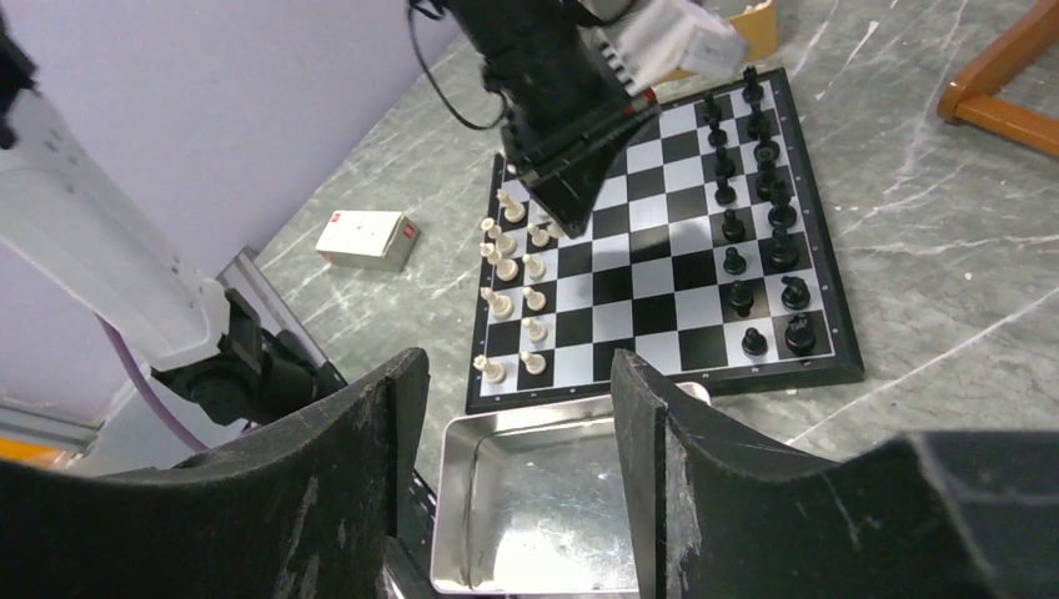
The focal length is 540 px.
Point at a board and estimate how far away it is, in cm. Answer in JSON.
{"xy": [633, 283], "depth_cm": 42.3}
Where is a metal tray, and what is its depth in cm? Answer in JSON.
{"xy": [531, 524], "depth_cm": 38.1}
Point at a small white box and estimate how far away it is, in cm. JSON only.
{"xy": [369, 237], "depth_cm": 56.7}
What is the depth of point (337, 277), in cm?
61.4
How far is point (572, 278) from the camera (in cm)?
45.0
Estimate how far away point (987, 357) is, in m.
0.315
